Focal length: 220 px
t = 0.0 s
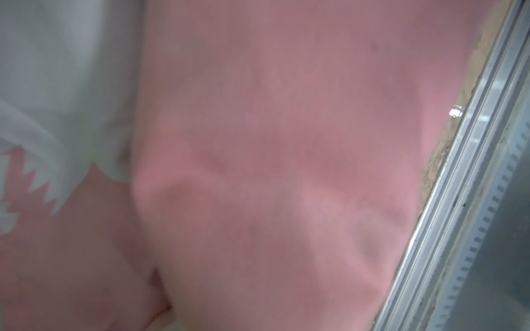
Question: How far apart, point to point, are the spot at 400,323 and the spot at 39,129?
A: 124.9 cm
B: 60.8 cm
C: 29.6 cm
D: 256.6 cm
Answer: C: 29.6 cm

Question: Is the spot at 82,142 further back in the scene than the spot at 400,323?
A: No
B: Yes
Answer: A: No

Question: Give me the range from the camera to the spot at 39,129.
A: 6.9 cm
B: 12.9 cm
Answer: A: 6.9 cm

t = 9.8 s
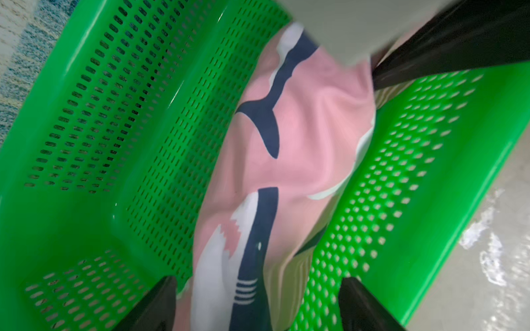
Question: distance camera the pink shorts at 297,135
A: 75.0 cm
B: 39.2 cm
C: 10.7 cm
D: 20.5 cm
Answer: C: 10.7 cm

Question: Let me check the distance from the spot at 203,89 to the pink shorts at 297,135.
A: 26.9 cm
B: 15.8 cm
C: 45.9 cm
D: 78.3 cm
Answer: B: 15.8 cm

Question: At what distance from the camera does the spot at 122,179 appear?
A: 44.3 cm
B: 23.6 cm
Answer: B: 23.6 cm

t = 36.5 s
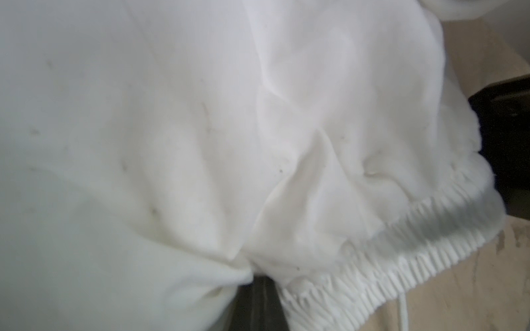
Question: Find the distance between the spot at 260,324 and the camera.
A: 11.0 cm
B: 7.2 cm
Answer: B: 7.2 cm

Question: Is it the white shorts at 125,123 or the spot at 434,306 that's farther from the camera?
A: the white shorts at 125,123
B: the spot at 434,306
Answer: B: the spot at 434,306

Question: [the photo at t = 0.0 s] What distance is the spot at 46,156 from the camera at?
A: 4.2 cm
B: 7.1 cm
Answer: B: 7.1 cm

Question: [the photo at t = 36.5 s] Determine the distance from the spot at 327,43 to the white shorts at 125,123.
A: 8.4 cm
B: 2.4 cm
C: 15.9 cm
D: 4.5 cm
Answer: A: 8.4 cm

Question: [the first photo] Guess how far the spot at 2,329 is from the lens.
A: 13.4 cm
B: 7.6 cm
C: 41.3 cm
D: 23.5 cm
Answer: B: 7.6 cm

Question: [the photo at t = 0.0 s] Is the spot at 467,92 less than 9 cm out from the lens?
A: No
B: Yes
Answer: A: No

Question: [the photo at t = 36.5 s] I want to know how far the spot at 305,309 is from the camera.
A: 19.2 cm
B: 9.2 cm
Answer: B: 9.2 cm

